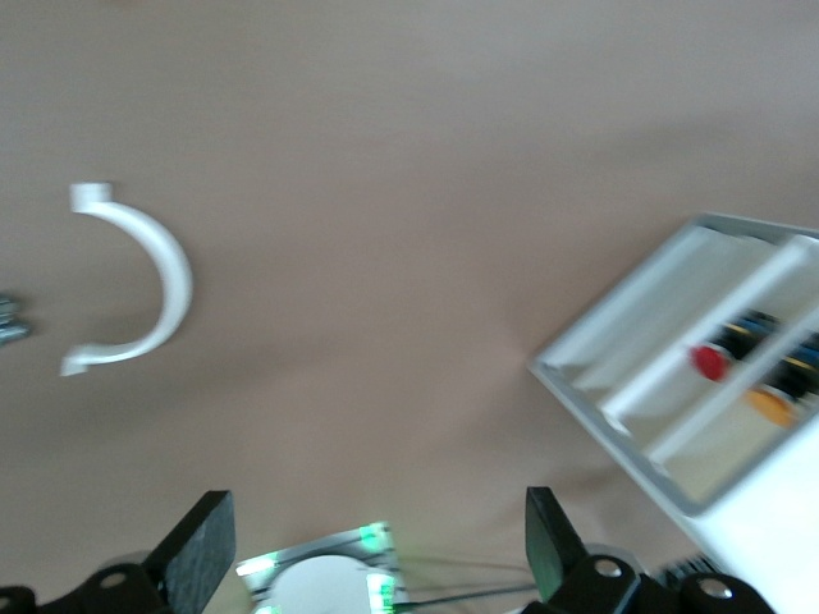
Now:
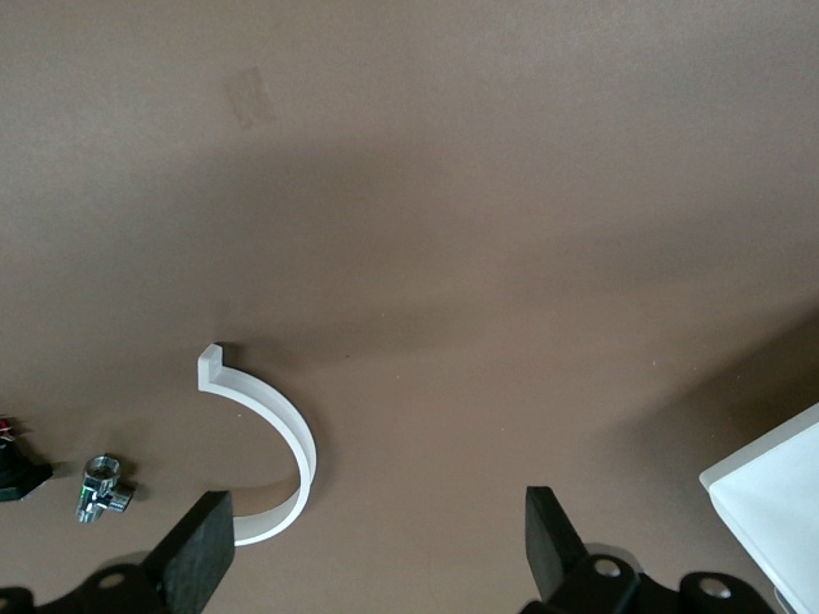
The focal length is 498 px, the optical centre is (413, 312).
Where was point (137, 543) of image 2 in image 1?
[31, 380]
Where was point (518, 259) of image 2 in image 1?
[317, 108]
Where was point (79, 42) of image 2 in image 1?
out of view
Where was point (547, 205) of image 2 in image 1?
[330, 69]
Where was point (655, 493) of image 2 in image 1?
[440, 292]
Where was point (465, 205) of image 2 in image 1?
[276, 68]
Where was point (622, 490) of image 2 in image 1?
[417, 291]
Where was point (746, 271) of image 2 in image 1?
[464, 116]
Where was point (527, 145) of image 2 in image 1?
[312, 27]
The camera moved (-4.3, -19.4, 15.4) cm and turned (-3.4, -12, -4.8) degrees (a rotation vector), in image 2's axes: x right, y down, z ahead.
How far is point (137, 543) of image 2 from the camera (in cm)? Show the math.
Match in image 1: (31, 380)
Lens distortion: small
With the camera's turn undone = (31, 380) rotated by (3.4, 12, 4.8) degrees = (174, 320)
Disparity in y = 320 - 543 = -223 px
Pixels from centre = 320 - 312 = 8 px
Depth = (focal length * move down - pixels from centre * move ahead) / disparity = (498 * (-19.4) - 8 * 15.4) / (-223) = (-9661.2 - 123.2) / (-223) = -9784.4 / (-223) = 43.9 cm
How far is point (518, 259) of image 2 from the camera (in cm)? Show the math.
Match in image 1: (317, 108)
Lens distortion: small
With the camera's turn undone = (317, 108) rotated by (3.4, 12, 4.8) degrees = (440, 73)
Disparity in y = 73 - 259 = -186 px
Pixels from centre = 73 - 312 = -239 px
Depth = (focal length * move down - pixels from centre * move ahead) / disparity = (498 * (-19.4) - (-239) * 15.4) / (-186) = (-9661.2 - (-3680.6)) / (-186) = -5980.6 / (-186) = 32.2 cm
